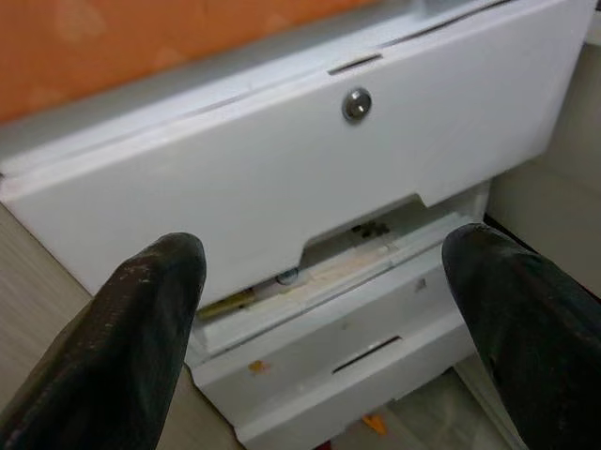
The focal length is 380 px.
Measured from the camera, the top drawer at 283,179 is 10.0 in away.
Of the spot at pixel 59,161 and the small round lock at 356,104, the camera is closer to the spot at pixel 59,161.
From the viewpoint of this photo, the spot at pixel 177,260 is 3.2 in away.
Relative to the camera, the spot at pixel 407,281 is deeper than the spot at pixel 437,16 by 8.5 in.
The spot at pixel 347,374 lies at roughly 20.9 in from the camera.
